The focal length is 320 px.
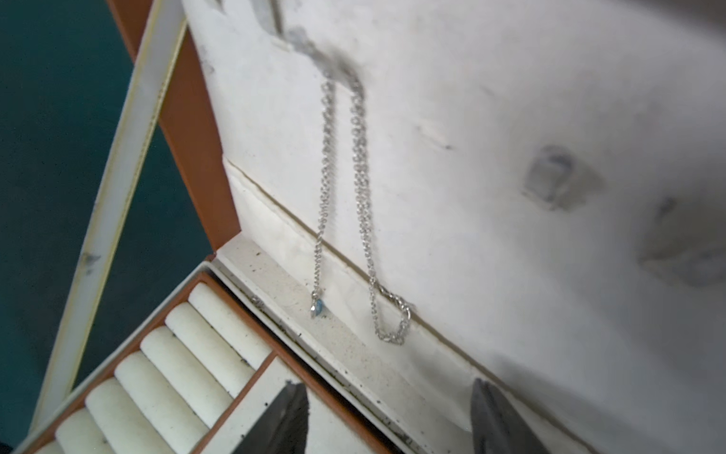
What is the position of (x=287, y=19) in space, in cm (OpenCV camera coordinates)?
(-1.9, -4.9, 8.1)

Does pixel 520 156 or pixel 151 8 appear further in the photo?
pixel 151 8

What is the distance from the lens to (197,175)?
15.5cm

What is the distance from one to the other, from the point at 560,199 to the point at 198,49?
4.91 inches

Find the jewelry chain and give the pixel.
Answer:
[359, 181]

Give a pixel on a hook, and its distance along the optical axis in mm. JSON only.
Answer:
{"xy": [340, 69], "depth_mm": 79}

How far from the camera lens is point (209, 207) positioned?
174 millimetres

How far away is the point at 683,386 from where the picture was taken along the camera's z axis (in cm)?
6.5

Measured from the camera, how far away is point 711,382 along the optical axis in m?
0.06

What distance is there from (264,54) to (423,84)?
0.05 metres

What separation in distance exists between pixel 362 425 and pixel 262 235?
10.6cm

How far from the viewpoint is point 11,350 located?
0.23 metres

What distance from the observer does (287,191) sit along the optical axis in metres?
0.13

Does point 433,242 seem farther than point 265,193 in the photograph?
No

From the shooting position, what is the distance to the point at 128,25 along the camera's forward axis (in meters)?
0.10

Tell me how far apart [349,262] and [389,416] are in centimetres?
8.0

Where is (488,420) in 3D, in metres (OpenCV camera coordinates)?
(0.030, 0.043, 0.075)

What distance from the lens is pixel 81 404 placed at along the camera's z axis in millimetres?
166
